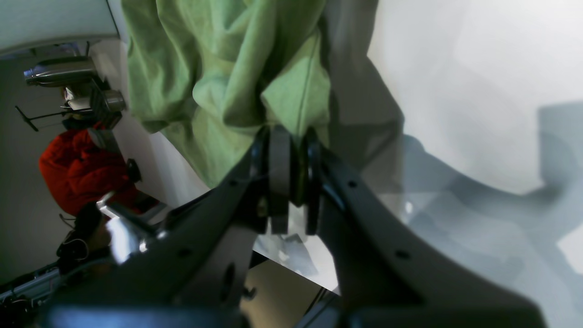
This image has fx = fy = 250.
Operator: What is the depth separation between the surface at (416, 231) and the surface at (69, 176), the farther of the two? Report lengths in centimeters. A rough figure will do.
Robot: about 105cm
Operator: Range to the surface at (309, 252)? Report lengths in centimeters. A rough figure will do.
Robot: about 25cm
Operator: What depth would a depth sensor at the camera report for the surface at (510, 247)? Report lengths in centimeters. A rough figure will do.
Robot: about 12cm
Operator: Judging from the image, how far is the surface at (362, 24) from the surface at (510, 247)? Report lengths in centimeters. A rough figure will do.
Robot: about 13cm
Operator: What is the depth value of the surface at (348, 229)? Report lengths in centimeters. A rough figure will do.
Robot: about 7cm
Operator: How far is the surface at (309, 252) away from the surface at (370, 44)? Report lengths in centimeters. A rough figure will do.
Robot: about 19cm
